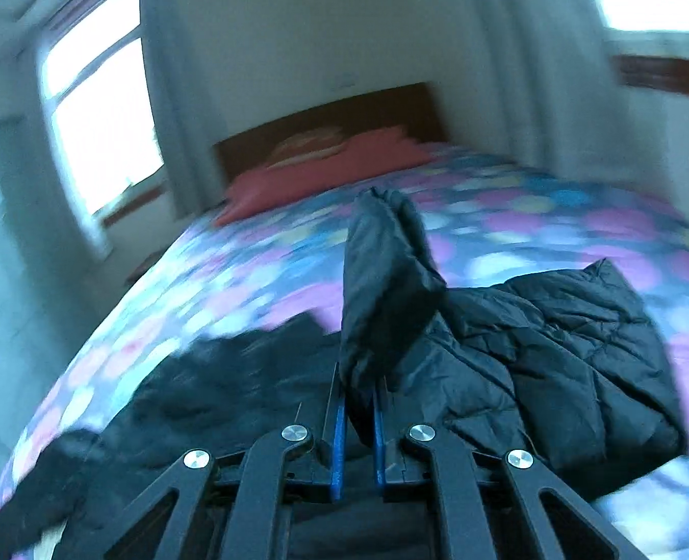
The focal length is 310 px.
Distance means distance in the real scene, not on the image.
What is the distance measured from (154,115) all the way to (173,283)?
1.209 meters

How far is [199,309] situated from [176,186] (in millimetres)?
1220

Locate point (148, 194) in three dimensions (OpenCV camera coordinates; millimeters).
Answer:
(-1210, -538, 1620)

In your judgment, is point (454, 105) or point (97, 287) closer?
point (454, 105)

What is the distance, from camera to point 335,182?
117.2cm

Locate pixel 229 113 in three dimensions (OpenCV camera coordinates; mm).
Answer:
(-637, -916, 1478)

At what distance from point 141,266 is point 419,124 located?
1791 mm

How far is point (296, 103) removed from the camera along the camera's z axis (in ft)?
4.869

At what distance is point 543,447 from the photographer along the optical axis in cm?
15.4

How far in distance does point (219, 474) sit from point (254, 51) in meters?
1.887

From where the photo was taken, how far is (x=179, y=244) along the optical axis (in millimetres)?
1244

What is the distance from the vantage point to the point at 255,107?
1.476 m

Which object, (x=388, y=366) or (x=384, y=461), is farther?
(x=388, y=366)

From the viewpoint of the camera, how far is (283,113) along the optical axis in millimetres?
1501

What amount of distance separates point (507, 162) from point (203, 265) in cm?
100.4

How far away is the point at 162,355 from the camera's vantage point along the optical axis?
46.3cm

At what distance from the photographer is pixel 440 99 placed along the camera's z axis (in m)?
1.403

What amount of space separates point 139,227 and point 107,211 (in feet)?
1.114

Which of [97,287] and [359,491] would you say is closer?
[359,491]

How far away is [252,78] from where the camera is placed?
4.613ft

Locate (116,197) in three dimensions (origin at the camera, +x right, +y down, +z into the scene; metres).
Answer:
(-1.600, -0.595, 1.724)

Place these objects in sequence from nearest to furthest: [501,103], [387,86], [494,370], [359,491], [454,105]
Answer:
[359,491]
[494,370]
[501,103]
[454,105]
[387,86]

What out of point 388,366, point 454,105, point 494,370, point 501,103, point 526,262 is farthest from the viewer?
point 454,105
